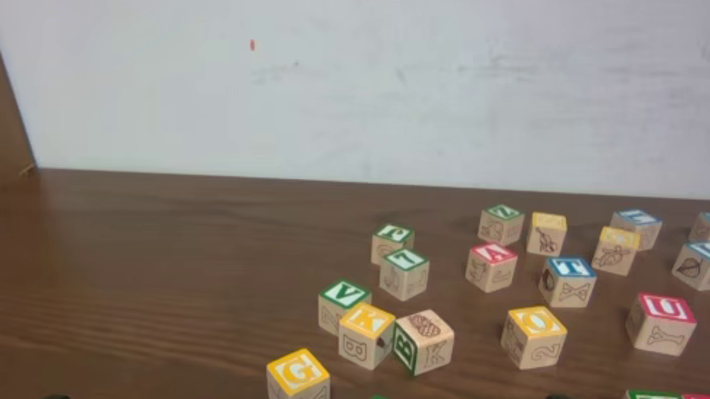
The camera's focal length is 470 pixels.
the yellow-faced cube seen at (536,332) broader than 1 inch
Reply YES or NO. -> YES
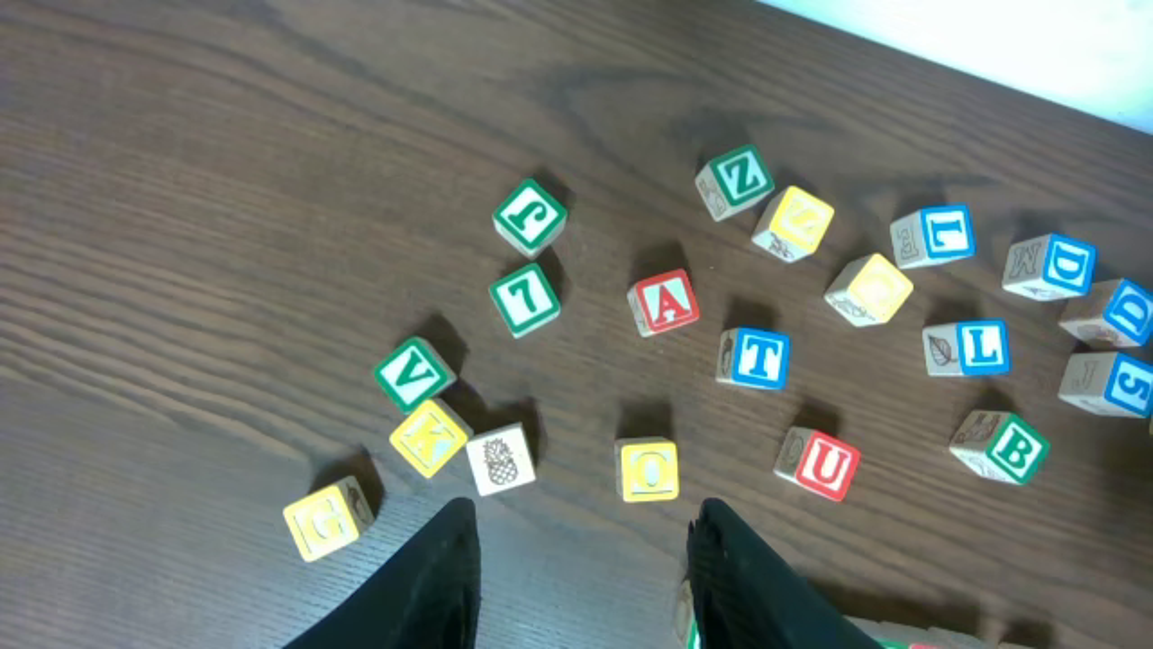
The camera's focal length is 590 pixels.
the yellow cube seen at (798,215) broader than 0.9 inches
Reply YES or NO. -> YES
